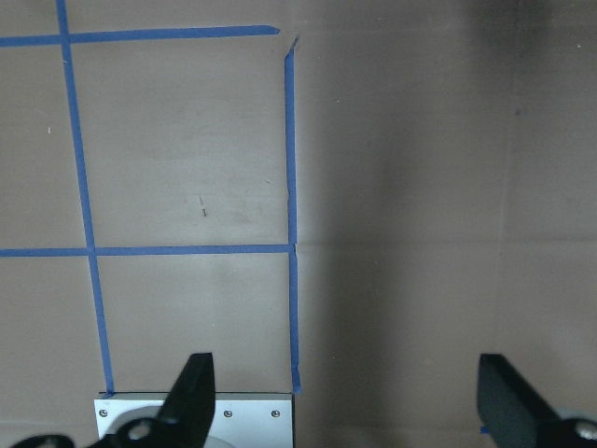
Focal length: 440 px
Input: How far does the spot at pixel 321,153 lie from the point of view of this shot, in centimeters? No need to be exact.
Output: 49
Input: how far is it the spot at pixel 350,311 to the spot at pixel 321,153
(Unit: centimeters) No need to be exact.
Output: 19
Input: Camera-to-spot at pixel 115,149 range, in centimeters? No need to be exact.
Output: 49
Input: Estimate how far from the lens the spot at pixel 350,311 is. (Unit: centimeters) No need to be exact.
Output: 53
